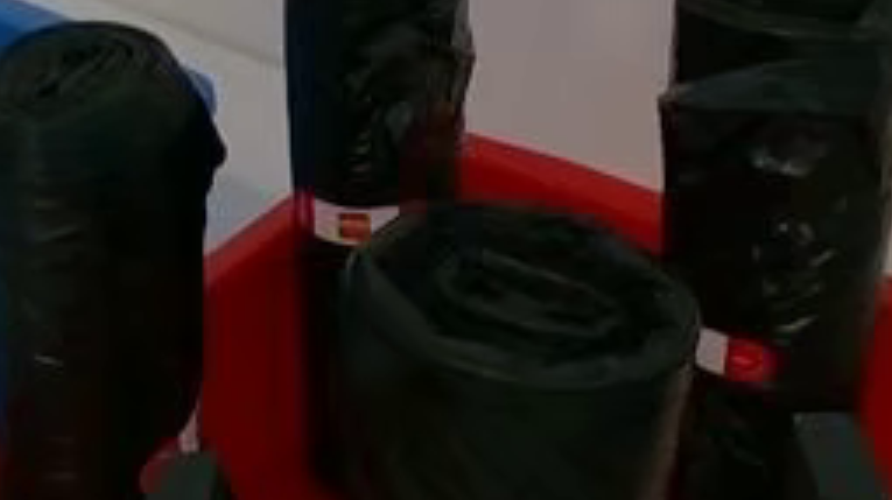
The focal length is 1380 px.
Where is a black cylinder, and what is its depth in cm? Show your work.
Pixel: (519, 344)
Endpoints: (350, 490), (665, 484)
Apparent span = √((665 - 350)² + (490 - 484)²) = 315 px
Actual span ≈ 4.3 cm
Distance = focal length · actual span / apparent span = 1380 · 4.3 / 315 = 18.8 cm
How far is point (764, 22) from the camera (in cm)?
25.5
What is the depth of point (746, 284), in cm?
27.1
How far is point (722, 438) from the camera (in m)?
0.288
